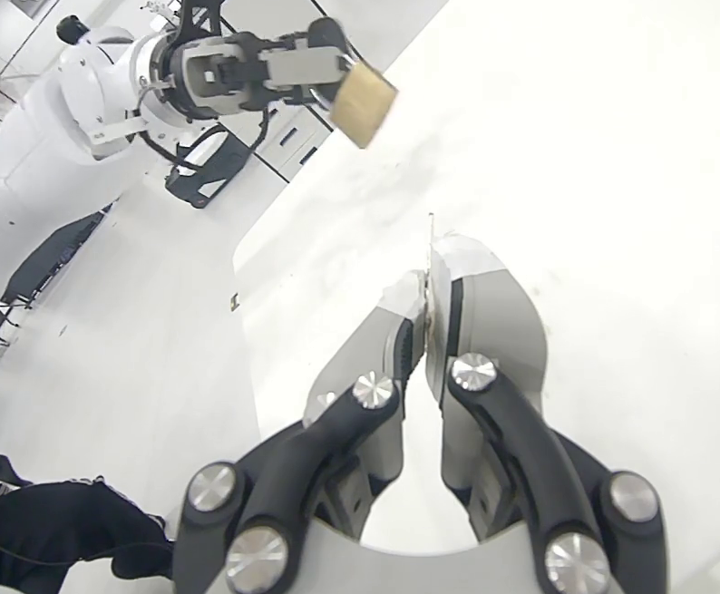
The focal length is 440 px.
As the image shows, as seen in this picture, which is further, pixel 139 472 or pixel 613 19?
pixel 139 472

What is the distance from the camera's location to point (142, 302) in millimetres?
3950

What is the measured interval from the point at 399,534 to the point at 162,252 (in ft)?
14.93

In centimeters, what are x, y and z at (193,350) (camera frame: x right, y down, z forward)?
(-104.3, 34.3, 286.8)

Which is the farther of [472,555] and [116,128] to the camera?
[116,128]

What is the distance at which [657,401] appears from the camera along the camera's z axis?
0.17 m

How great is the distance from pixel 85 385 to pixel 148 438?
146.5 centimetres

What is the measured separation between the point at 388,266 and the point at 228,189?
4.07 metres

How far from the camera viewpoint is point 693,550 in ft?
0.46

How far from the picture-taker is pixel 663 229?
20.5 centimetres

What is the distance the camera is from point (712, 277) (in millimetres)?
177

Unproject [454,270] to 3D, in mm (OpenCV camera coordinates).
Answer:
(23, -6, 100)

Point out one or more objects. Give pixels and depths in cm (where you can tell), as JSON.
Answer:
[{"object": "key", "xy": [432, 230]}, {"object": "padlock", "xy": [361, 103], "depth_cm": 27.5}]

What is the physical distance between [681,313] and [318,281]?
324mm

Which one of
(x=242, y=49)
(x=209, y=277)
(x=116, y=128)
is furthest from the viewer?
(x=209, y=277)

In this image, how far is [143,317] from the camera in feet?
12.21

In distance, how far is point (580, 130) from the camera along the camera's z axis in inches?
11.09

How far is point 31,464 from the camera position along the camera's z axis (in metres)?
3.44
